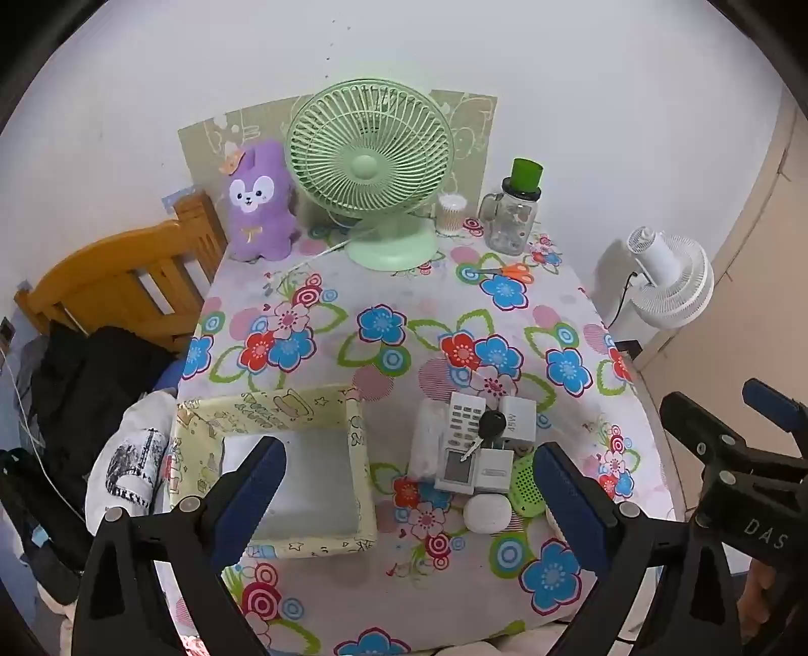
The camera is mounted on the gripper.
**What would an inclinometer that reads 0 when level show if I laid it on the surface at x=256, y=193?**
57°

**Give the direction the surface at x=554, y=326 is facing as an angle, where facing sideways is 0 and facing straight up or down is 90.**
90°

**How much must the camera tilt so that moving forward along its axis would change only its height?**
38°

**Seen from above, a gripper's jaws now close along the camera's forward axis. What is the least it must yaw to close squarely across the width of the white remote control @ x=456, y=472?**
78°

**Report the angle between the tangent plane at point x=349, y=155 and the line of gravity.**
2°

